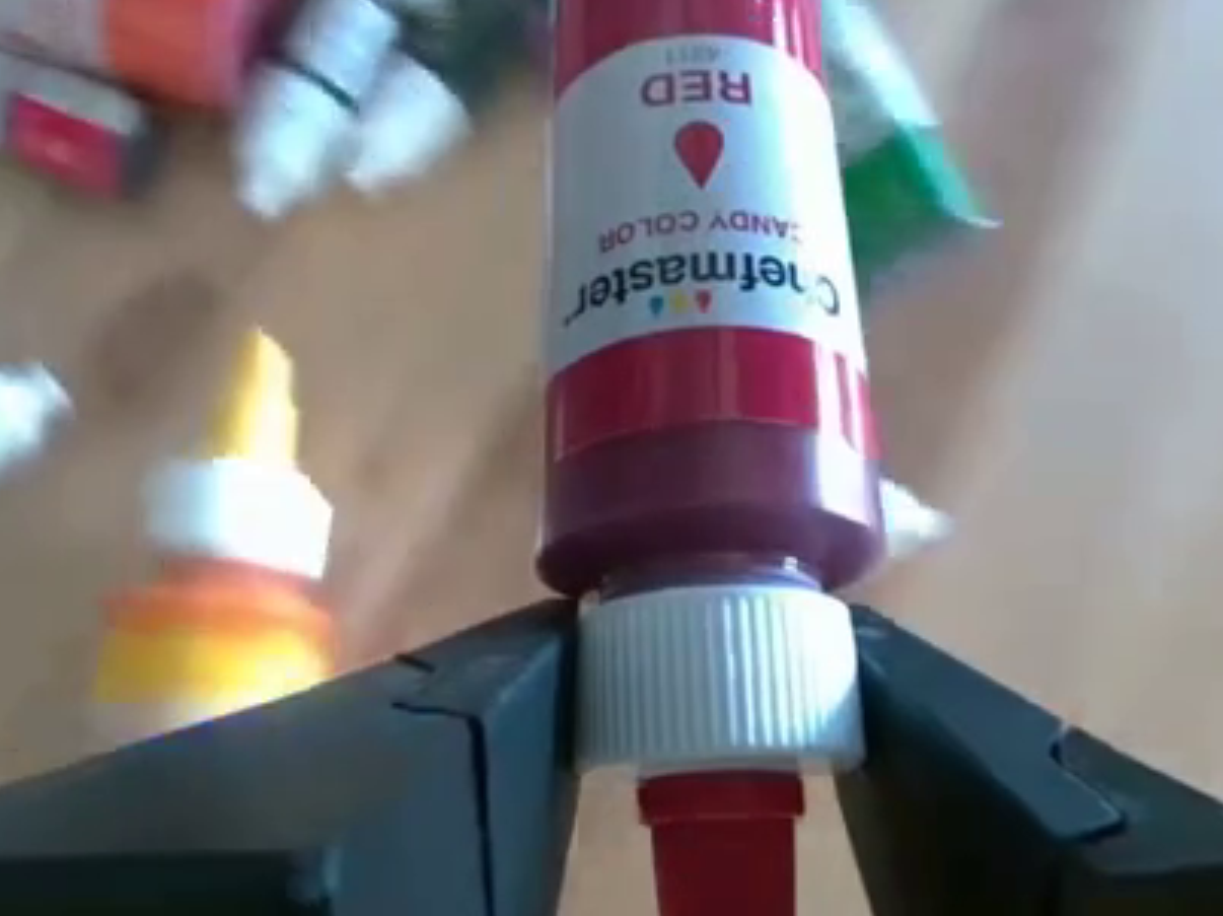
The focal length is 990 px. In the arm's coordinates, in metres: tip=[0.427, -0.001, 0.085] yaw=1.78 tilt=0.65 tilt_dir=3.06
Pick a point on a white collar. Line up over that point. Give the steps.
White collar: at (722, 674)
Going straight down, the gripper lands at: (718, 637)
Error right in the image ~ -0.007 m
Error up in the image ~ -0.006 m
Image right, in the arm's axes = (cos(yaw), sin(yaw)) = (cos(1.78), sin(1.78)) = (-0.208, 0.978)
Image up, in the arm's axes = (-sin(yaw), cos(yaw)) = (-0.978, -0.208)
Move = error right * image right + error up * image up = -0.007 * (-0.208, 0.978) + (-0.006) * (-0.978, -0.208) = (0.007, -0.006) m
New position = tip + move = (0.427, -0.001) + (0.007, -0.006) = (0.434, -0.007) m
Length of the move = sqrt(0.007**2 + (-0.006)**2) = 0.009 m
Already lined up (within 0.02 m)? 0.009 < 0.02, so yes
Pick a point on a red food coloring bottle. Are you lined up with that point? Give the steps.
Red food coloring bottle: at (701, 263)
Going straight down, the gripper lands at: (718, 637)
Error right in the image ~ -0.007 m
Error up in the image ~ 0.035 m
Image right, in the arm's axes = (cos(yaw), sin(yaw)) = (cos(1.78), sin(1.78)) = (-0.208, 0.978)
Image up, in the arm's axes = (-sin(yaw), cos(yaw)) = (-0.978, -0.208)
Move = error right * image right + error up * image up = -0.007 * (-0.208, 0.978) + 0.035 * (-0.978, -0.208) = (-0.033, -0.014) m
New position = tip + move = (0.427, -0.001) + (-0.033, -0.014) = (0.394, -0.015) m
Length of the move = sqrt((-0.033)**2 + (-0.014)**2) = 0.036 m
Lined up (within 0.02 m)? 0.036 >= 0.02, so no
